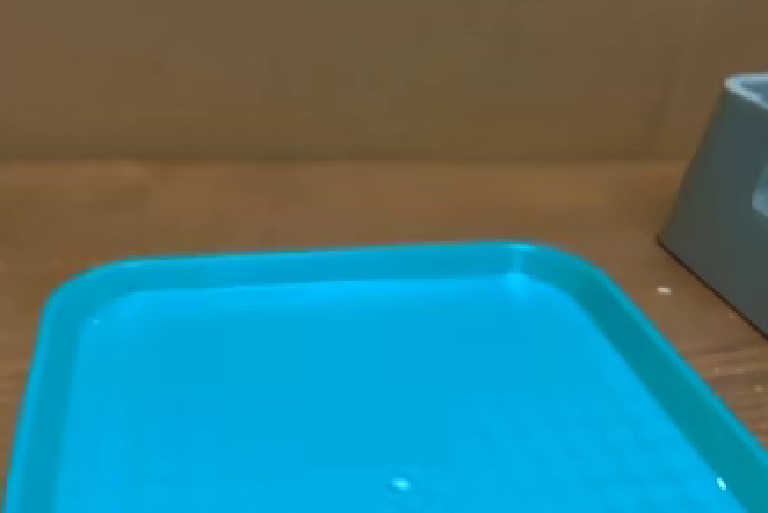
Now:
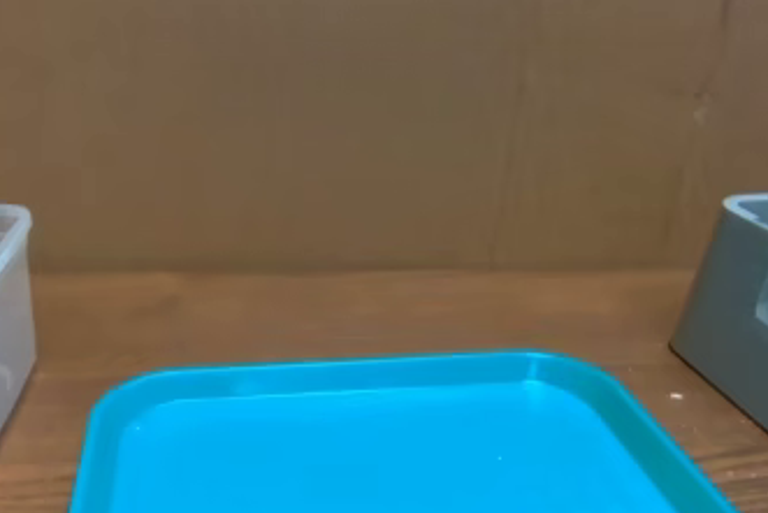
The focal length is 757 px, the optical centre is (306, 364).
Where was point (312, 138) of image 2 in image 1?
[284, 10]
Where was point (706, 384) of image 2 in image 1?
[694, 278]
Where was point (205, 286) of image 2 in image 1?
[170, 175]
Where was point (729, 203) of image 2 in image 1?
[731, 83]
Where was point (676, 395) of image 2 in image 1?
[663, 290]
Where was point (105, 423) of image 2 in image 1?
[61, 317]
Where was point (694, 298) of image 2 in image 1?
[688, 187]
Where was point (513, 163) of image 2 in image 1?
[501, 42]
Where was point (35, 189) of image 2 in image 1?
out of view
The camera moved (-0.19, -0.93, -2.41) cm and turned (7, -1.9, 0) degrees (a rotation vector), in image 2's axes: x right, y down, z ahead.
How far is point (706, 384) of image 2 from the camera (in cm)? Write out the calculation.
Same point in image 1: (694, 278)
Lens distortion: small
Corrected for the turn = (694, 278) rotated by (-7, 1.9, 0) degrees = (724, 370)
Shift in x = 724 − 706 = 18 px
Pixels from centre = 724 − 306 = 418 px
Depth = (focal length × move right − pixels from centre × move ahead) ÷ shift = (757 × (-0.19) − 418 × (-2.41)) ÷ 18 = (-143.83 − (-1007.38)) ÷ 18 = 863.55 ÷ 18 = 48.0 cm
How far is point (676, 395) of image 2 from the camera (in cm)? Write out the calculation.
Same point in image 1: (663, 290)
Lens distortion: small
Corrected for the turn = (663, 290) rotated by (-7, 1.9, 0) degrees = (693, 382)
Shift in x = 693 − 676 = 17 px
Pixels from centre = 693 − 306 = 387 px
Depth = (focal length × move right − pixels from centre × move ahead) ÷ shift = (757 × (-0.19) − 387 × (-2.41)) ÷ 17 = (-143.83 − (-932.67)) ÷ 17 = 788.84 ÷ 17 = 46.4 cm
